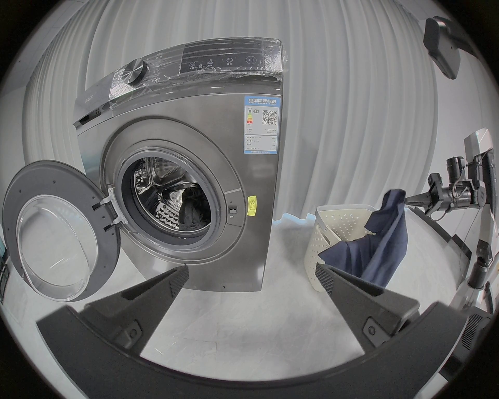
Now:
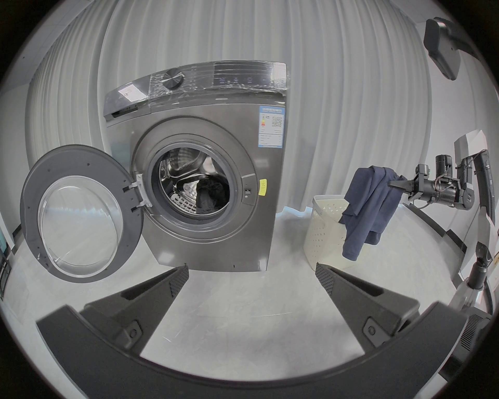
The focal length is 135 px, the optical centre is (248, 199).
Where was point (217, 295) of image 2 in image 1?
[205, 317]
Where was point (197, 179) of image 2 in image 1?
[183, 188]
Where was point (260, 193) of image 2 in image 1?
[248, 212]
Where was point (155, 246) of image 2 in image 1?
[138, 263]
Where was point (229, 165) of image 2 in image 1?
[207, 178]
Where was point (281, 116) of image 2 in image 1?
[276, 110]
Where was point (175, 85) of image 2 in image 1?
[135, 78]
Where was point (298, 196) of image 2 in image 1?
[299, 203]
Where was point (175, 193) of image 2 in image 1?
[160, 203]
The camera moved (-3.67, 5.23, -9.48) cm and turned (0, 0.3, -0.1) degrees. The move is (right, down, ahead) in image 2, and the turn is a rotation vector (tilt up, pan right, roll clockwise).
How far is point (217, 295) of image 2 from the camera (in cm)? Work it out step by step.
In image 1: (205, 317)
Lens distortion: too large to triangulate
Depth ≈ 53.0 cm
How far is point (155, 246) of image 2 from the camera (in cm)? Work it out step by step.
In image 1: (138, 263)
Lens distortion: too large to triangulate
Depth ≈ 54.4 cm
